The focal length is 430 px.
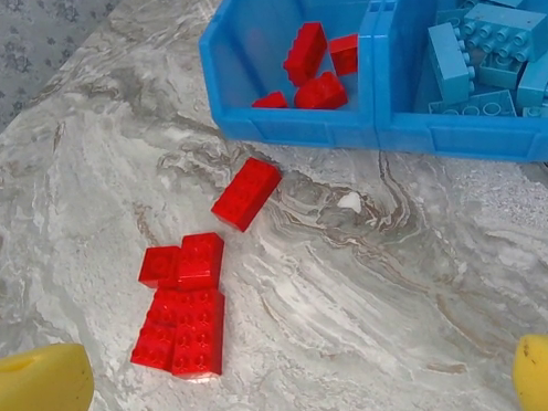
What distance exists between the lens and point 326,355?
1.017 ft

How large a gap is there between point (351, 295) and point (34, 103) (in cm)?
55.1

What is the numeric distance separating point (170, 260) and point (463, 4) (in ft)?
1.208

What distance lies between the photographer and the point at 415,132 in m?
0.317

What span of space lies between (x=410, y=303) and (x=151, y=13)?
573mm

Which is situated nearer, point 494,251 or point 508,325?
point 508,325

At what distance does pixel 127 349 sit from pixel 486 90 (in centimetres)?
37.8

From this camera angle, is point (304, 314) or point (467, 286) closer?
point (467, 286)

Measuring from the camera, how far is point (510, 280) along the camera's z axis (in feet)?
0.950

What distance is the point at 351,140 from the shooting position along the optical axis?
35.4 centimetres

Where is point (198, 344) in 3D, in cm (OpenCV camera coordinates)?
(-5.6, 10.4, 32.8)

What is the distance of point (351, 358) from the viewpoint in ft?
0.992

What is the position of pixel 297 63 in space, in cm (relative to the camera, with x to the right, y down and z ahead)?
(2.4, -14.2, 42.8)

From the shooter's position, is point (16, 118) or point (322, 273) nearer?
point (322, 273)

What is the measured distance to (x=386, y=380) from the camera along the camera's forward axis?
0.287m

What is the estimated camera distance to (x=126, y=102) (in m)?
0.555

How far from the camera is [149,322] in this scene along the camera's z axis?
0.360 metres

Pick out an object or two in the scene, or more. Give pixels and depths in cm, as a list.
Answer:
- light blue legos (484, 46): 35.1 cm
